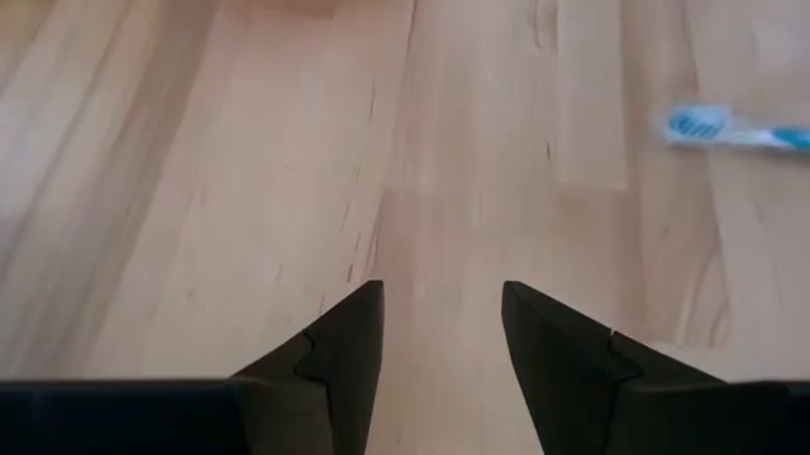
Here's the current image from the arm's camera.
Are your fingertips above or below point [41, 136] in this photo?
Below
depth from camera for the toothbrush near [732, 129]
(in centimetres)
Approximately 24.8cm
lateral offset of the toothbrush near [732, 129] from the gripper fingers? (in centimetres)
Right 18.7cm
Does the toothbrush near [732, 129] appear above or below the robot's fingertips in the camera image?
Above
